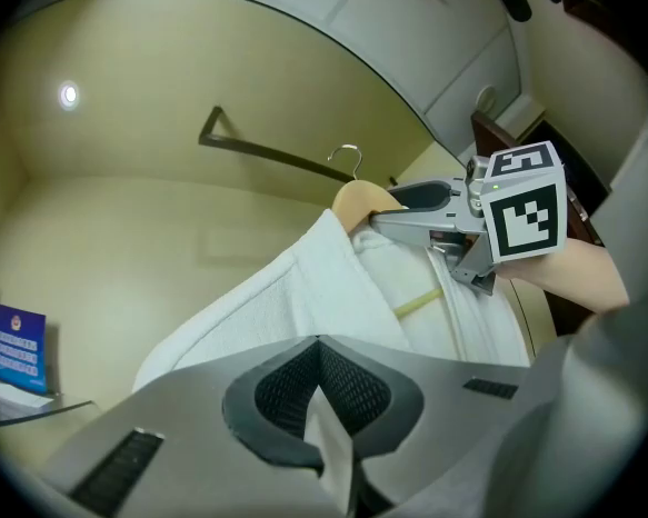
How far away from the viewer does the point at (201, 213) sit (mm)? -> 440mm
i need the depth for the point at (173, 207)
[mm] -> 391mm
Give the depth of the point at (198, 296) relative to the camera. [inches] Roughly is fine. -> 14in
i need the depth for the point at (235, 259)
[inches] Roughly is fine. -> 18in
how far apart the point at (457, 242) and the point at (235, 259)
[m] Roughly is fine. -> 0.49m
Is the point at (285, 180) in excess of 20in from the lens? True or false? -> true
